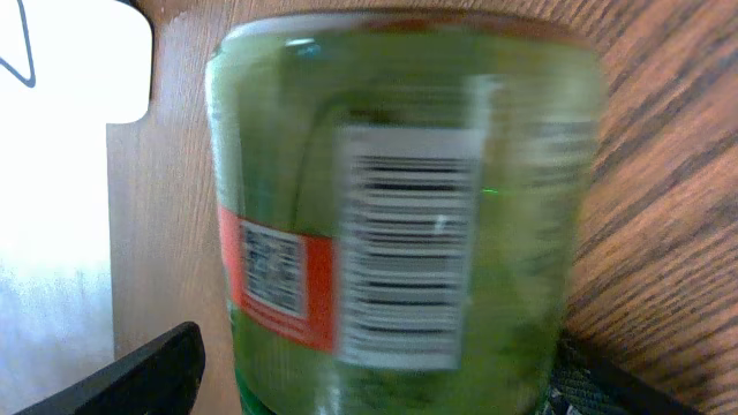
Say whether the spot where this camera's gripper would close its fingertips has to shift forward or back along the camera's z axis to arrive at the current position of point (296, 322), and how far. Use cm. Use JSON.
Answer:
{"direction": "back", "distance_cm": 2.8}

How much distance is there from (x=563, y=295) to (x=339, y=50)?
0.076 m

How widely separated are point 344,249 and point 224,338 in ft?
0.811

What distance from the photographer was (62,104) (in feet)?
0.846

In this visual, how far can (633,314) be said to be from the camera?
8.1cm

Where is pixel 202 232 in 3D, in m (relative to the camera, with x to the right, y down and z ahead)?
(-0.115, 0.018, 0.264)

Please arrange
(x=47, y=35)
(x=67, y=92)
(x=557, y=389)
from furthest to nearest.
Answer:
(x=67, y=92) → (x=47, y=35) → (x=557, y=389)

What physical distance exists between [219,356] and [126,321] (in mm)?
379

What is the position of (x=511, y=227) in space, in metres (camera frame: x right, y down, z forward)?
(0.026, 0.004, 0.066)

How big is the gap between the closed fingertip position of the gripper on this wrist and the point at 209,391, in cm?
28.8

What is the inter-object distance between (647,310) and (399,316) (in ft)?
0.188

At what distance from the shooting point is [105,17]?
0.764 feet

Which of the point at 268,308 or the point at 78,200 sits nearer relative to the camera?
the point at 268,308

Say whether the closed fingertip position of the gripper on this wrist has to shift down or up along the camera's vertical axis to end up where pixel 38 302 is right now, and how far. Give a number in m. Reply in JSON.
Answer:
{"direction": "down", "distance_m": 0.108}

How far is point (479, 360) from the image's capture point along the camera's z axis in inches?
2.70

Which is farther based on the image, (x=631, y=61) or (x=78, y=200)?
(x=78, y=200)

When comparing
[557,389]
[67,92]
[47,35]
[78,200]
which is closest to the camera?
[557,389]

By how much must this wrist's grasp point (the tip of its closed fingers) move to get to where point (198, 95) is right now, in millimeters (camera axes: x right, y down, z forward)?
(-102, -103, 133)

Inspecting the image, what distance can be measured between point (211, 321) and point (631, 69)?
0.292 metres

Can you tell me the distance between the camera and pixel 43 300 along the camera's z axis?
552mm

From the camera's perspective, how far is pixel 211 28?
0.200 m

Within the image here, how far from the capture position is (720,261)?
0.070 meters

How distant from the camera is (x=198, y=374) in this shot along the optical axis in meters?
0.095

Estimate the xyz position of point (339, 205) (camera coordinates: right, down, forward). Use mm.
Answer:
(-4, 0, 61)

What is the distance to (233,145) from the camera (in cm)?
6.8

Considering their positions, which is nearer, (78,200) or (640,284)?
(640,284)
